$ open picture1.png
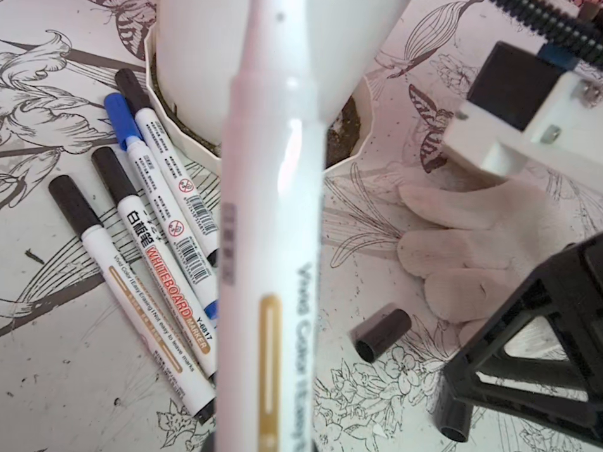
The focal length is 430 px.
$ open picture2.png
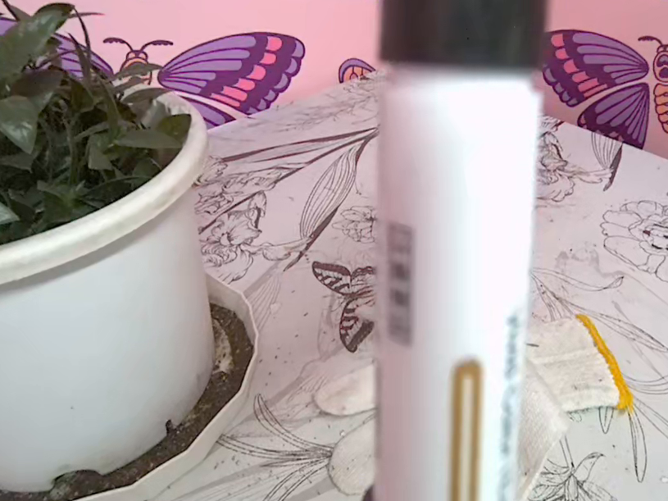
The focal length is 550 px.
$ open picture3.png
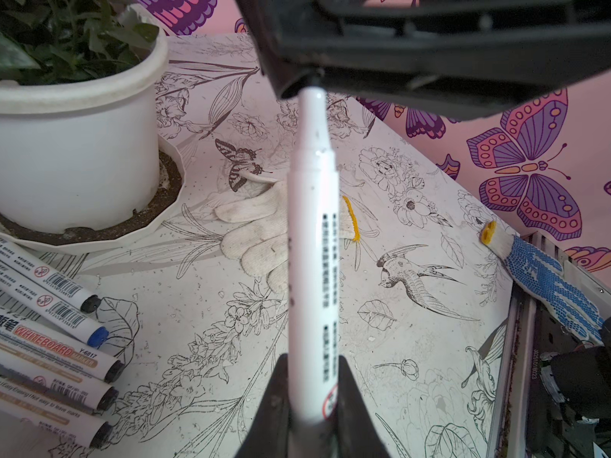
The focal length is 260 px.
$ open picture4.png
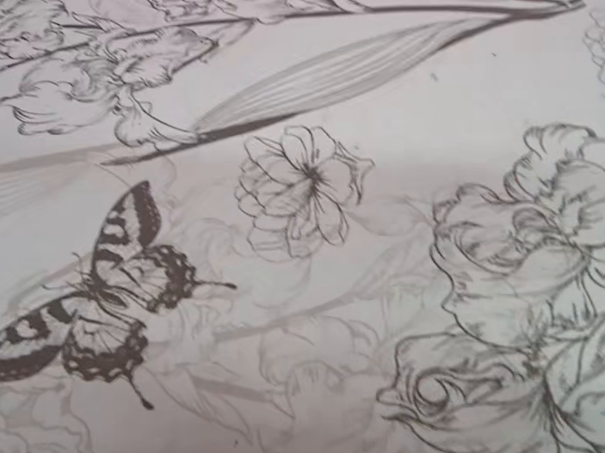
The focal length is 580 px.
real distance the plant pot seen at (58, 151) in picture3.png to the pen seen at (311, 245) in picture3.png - 7.7 in
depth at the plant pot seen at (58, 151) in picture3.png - 6.5 in
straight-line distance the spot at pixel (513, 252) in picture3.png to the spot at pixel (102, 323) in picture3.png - 22.2 in
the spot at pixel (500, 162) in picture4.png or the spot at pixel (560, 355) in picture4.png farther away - The spot at pixel (500, 162) in picture4.png
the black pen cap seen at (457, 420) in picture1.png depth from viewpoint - 9.1 in
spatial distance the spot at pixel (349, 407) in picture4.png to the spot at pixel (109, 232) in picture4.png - 4.3 in
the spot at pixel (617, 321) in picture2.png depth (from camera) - 14.1 in
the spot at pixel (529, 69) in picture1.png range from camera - 7.0 in
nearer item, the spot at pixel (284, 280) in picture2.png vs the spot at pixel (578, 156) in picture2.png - The spot at pixel (284, 280) in picture2.png
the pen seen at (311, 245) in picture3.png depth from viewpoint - 2.4 in
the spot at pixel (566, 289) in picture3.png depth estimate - 16.7 in
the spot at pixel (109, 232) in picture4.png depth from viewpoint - 8.9 in
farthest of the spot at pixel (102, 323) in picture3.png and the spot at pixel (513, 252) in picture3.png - The spot at pixel (513, 252) in picture3.png
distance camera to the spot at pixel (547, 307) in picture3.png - 15.3 in
